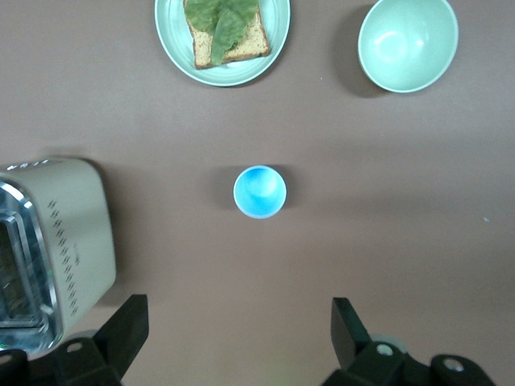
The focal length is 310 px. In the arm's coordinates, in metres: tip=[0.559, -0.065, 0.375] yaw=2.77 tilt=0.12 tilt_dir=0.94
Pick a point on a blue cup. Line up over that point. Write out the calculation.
Blue cup: at (260, 186)
Going straight down, the gripper lands at: (260, 188)
Gap right in the picture ≈ 0.000 m
Gap up in the picture ≈ 0.002 m
Picture right, in the arm's axes = (cos(yaw), sin(yaw)) = (cos(2.77), sin(2.77)) = (-0.932, 0.363)
Picture up, in the arm's axes = (-sin(yaw), cos(yaw)) = (-0.363, -0.932)
Move = gap right * picture right + gap up * picture up = 0.000 * (-0.932, 0.363) + 0.002 * (-0.363, -0.932) = (-0.001, -0.002) m
Target = tip + move = (0.559, -0.065) + (-0.001, -0.002) = (0.558, -0.067) m
Distance to move = sqrt((-0.001)^2 + (-0.002)^2) = 0.002 m
Lined up to begin with (within 0.02 m)? 0.002 < 0.02, so yes
